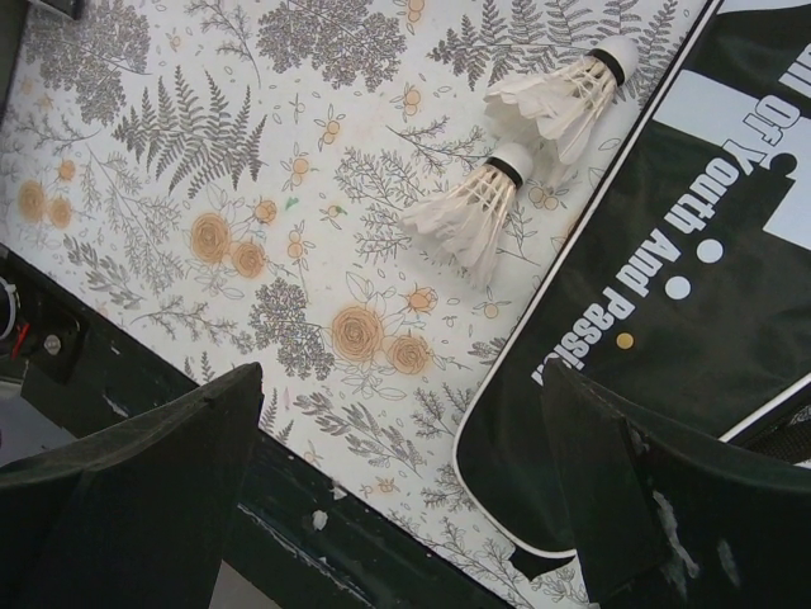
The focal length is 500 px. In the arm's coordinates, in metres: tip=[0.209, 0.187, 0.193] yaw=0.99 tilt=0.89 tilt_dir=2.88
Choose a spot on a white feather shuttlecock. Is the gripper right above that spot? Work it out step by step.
White feather shuttlecock: at (463, 218)
Going straight down, the gripper lands at: (507, 328)
Gap right in the image ≈ -0.016 m
Gap up in the image ≈ 0.063 m
Image right, in the arm's axes = (cos(yaw), sin(yaw)) = (cos(0.99), sin(0.99)) = (0.549, 0.836)
Image up, in the arm's axes = (-sin(yaw), cos(yaw)) = (-0.836, 0.549)
Move = gap right * image right + gap up * image up = -0.016 * (0.549, 0.836) + 0.063 * (-0.836, 0.549) = (-0.061, 0.021) m
Goal = tip + move = (0.209, 0.187) + (-0.061, 0.021) = (0.148, 0.208) m
Distance to move = sqrt((-0.061)^2 + 0.021^2) = 0.065 m
Lined up (within 0.02 m)? 0.065 >= 0.02, so no
